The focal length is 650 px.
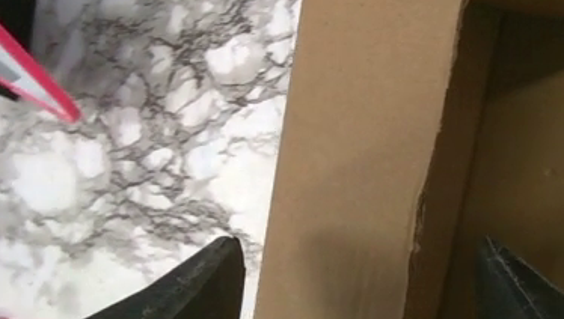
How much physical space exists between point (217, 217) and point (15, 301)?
0.221 meters

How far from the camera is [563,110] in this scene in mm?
202

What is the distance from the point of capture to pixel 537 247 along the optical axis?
0.209m

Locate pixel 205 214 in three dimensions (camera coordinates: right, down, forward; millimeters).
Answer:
(-36, 27, 330)

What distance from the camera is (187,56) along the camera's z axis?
0.336 metres

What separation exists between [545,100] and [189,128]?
0.185m

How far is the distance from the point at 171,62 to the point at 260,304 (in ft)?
0.651

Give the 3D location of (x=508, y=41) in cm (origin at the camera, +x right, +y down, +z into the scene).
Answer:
(7.7, -4.1, 21.5)

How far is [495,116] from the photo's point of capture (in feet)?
0.719

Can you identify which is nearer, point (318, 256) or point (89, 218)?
point (318, 256)

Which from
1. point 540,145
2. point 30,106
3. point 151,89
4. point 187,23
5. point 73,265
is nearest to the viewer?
point 540,145

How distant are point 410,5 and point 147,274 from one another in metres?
0.271

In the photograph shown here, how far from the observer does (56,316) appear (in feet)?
1.430

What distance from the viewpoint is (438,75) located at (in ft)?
0.420

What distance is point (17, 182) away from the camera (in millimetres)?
465

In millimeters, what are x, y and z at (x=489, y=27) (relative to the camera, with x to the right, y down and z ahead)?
(71, -45, 216)

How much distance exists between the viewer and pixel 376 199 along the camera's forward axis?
142 millimetres

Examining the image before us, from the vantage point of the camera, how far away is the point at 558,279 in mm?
204

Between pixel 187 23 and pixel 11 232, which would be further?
pixel 11 232

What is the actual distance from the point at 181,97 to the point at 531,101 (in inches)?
7.32

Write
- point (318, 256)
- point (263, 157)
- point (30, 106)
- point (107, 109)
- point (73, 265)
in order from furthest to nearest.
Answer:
point (30, 106), point (73, 265), point (107, 109), point (263, 157), point (318, 256)

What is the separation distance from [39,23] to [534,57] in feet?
1.080

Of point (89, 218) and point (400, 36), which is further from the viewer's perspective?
point (89, 218)
